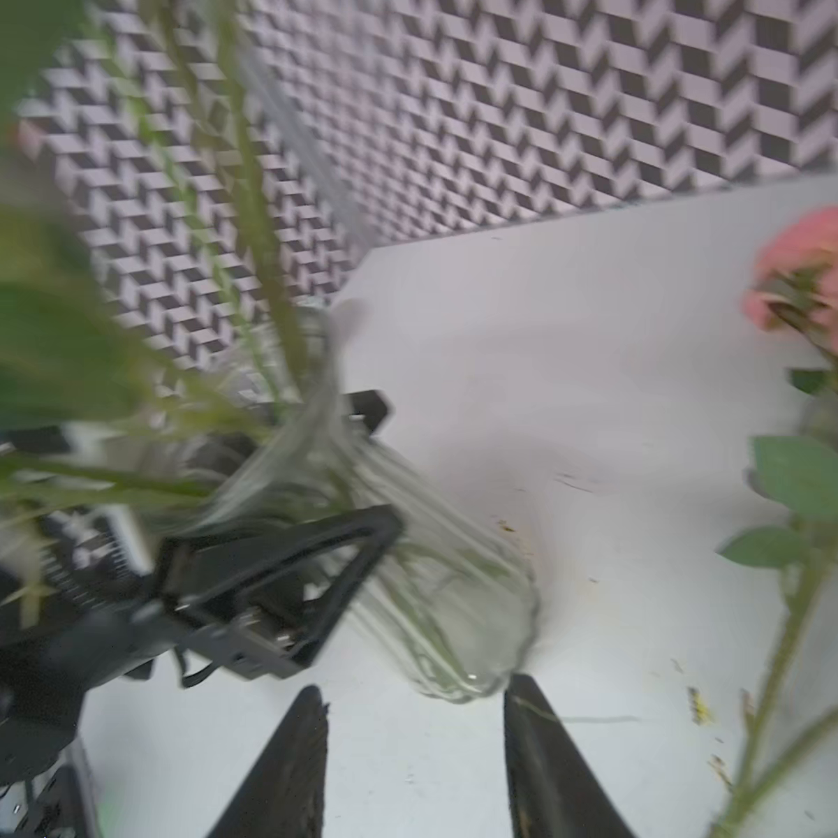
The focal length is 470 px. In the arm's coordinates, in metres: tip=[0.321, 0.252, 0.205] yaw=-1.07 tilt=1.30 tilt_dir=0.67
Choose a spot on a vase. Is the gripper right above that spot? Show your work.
Vase: at (447, 600)
Where the gripper would land: (597, 836)
Offset right in the image ≈ -0.026 m
Offset up in the image ≈ 0.073 m
Image right, in the arm's axes = (cos(yaw), sin(yaw)) = (cos(-1.07), sin(-1.07)) = (0.480, -0.877)
Image up, in the arm's axes = (-sin(yaw), cos(yaw)) = (0.877, 0.480)
Move = offset right × image right + offset up × image up = -0.026 × (0.480, -0.877) + 0.073 × (0.877, 0.480) = (0.052, 0.058) m
New position = tip + move = (0.321, 0.252) + (0.052, 0.058) = (0.373, 0.310) m
Length of the move = √(0.052² + 0.058²) = 0.078 m
Lined up (within 0.02 m)? 0.078 ≥ 0.02, so no
